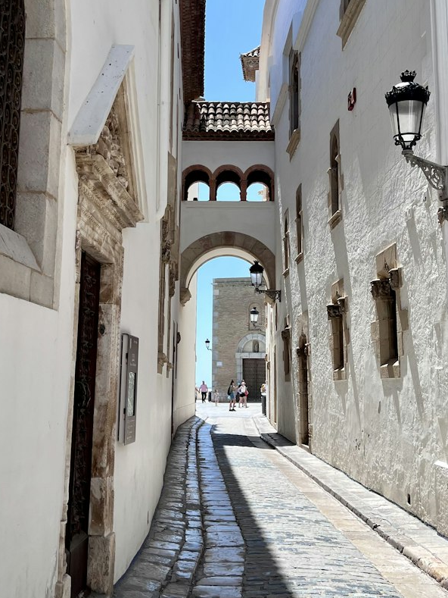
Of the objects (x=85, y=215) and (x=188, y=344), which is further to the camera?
(x=188, y=344)

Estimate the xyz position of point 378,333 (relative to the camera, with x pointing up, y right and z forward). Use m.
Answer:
(-0.36, 1.67, 8.93)

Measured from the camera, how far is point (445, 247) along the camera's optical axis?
6.71 metres

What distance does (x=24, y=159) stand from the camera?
333cm

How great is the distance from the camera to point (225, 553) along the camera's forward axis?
669cm

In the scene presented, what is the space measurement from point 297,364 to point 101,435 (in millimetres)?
10960

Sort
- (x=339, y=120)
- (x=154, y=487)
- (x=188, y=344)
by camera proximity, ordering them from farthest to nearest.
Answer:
(x=188, y=344), (x=339, y=120), (x=154, y=487)

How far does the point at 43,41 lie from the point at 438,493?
515 cm

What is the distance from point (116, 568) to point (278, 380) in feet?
46.1

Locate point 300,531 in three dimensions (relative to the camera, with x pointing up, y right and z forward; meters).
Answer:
(-2.10, 0.69, 7.61)

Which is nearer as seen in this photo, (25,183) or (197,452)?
(25,183)

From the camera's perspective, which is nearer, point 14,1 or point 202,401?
point 14,1

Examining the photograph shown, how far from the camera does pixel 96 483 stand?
4931 mm

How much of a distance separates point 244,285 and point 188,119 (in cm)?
2235

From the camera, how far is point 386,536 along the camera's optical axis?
23.4ft

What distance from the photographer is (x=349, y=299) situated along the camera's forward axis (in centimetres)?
1074

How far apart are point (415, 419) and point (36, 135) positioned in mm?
5337

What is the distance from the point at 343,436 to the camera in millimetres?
11181

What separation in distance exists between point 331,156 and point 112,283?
739 cm

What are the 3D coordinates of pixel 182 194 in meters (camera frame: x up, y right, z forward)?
(2.59, -1.04, 20.01)

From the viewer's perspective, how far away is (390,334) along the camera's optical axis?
8750 millimetres

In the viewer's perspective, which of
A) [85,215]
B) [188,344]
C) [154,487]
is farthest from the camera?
[188,344]

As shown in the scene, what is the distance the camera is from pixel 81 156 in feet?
12.6
